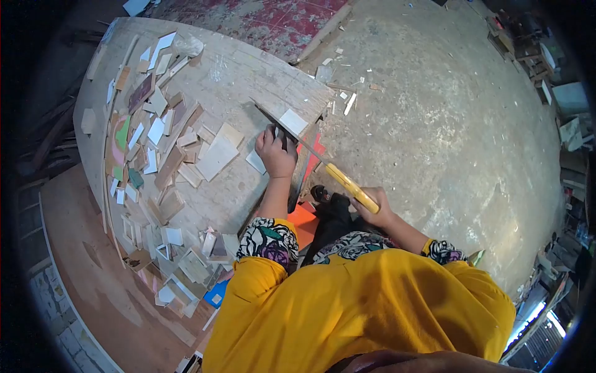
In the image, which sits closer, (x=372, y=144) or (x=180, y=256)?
(x=180, y=256)

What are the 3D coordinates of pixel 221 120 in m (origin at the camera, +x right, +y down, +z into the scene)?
(-0.249, -0.208, 0.482)

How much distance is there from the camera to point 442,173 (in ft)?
3.660

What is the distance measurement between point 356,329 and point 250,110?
0.525 metres

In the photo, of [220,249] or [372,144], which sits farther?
[372,144]

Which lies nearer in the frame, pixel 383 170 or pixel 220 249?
pixel 220 249

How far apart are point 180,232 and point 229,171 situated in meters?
0.310

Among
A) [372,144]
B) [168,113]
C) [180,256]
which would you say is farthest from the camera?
[372,144]

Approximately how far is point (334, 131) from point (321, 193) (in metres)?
0.401

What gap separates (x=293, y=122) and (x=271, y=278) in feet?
1.190

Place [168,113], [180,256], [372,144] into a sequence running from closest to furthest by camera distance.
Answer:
1. [168,113]
2. [180,256]
3. [372,144]

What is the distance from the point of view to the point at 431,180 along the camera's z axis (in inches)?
44.61

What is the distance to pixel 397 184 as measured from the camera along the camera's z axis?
1.163 m

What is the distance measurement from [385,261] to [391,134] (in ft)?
3.395

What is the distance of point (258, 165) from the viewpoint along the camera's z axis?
49.3 centimetres

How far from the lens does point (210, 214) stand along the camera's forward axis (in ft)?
1.763

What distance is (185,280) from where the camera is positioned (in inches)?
21.86

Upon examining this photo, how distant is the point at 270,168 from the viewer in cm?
44.9

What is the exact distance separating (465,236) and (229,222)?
170.5 centimetres

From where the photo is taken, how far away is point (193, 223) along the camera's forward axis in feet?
1.801

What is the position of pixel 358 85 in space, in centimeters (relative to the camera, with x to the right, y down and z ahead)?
(31.8, -68.8, 105.2)

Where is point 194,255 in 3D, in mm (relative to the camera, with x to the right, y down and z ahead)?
(-385, 212, 536)

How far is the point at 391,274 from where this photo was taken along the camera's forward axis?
9.43 inches
